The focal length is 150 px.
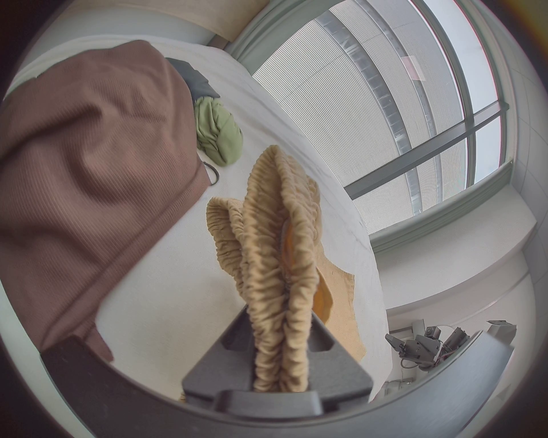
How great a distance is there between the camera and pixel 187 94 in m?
0.15

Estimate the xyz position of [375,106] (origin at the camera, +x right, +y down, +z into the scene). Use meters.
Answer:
(0.797, -0.889, 0.838)

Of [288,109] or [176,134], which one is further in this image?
[288,109]

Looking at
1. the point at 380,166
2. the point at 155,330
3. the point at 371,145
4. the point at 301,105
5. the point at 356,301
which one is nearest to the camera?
the point at 155,330

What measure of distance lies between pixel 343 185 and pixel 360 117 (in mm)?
687

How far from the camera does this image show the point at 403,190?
47.78 inches

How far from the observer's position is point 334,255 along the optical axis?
416mm

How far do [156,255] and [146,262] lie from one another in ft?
0.04

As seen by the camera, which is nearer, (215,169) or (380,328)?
(215,169)

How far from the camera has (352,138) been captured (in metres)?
1.07

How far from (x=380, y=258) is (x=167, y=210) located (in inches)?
89.15

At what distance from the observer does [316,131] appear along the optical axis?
1.08 meters

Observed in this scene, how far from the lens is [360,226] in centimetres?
106.9

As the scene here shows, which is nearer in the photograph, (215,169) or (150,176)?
(150,176)

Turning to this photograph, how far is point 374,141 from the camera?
1053 millimetres

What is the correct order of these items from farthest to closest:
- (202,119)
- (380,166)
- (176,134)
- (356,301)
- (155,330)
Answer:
(380,166), (356,301), (202,119), (176,134), (155,330)

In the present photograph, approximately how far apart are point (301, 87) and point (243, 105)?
0.82 m

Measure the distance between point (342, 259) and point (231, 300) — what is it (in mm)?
403

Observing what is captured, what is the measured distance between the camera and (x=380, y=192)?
4.260ft

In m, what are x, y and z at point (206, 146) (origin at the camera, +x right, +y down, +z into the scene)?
(-0.105, -0.113, 0.201)

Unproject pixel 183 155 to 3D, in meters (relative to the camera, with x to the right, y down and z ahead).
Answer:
(-0.101, -0.071, 0.140)

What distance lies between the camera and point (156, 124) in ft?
0.35

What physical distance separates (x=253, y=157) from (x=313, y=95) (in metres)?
1.02
